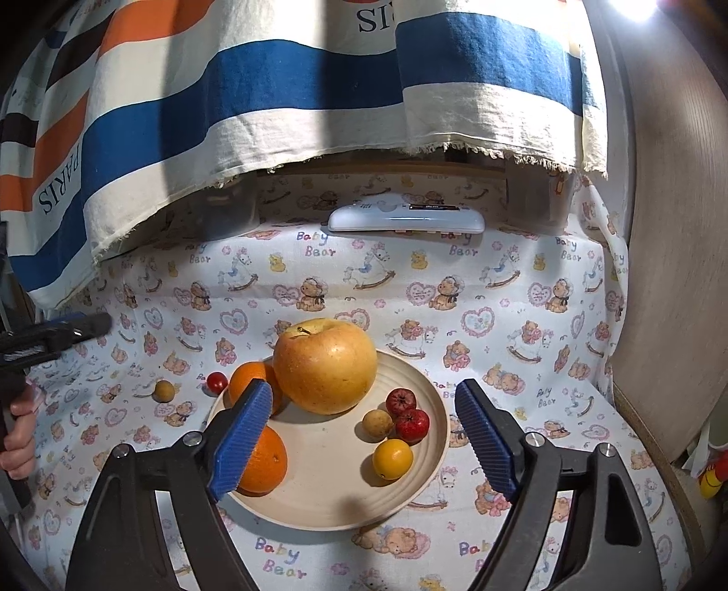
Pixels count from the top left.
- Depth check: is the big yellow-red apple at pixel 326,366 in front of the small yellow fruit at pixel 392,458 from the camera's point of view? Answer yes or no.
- no
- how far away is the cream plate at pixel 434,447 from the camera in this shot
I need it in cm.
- In this image, the depth of the cream plate at pixel 434,447 is roughly 18.3 centimetres.
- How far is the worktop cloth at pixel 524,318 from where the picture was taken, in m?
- The depth of the worktop cloth at pixel 524,318 is 0.255 metres.
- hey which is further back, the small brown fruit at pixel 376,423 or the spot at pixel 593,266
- Of the small brown fruit at pixel 376,423 and the spot at pixel 593,266, the more remote from the camera is the spot at pixel 593,266.
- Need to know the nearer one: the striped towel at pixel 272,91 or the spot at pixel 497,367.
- Comparing the striped towel at pixel 272,91 with the spot at pixel 497,367, the nearer to the camera is the striped towel at pixel 272,91.
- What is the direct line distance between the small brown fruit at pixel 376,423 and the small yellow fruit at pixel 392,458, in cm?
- A string stretched from the small brown fruit at pixel 376,423 to the small yellow fruit at pixel 392,458 would measure 3.7 centimetres.
